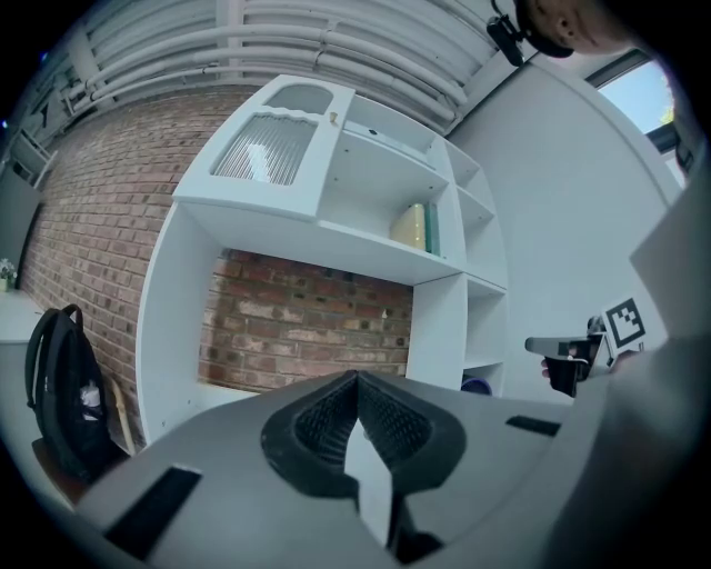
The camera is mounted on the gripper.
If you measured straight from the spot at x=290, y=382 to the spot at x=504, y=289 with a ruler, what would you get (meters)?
0.856

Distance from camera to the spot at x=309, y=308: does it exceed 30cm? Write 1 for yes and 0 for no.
1

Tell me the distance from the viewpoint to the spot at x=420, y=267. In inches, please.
17.9

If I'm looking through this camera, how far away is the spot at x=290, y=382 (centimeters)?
52.0

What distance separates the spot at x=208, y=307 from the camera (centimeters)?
46.8

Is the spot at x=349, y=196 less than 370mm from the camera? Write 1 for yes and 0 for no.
0

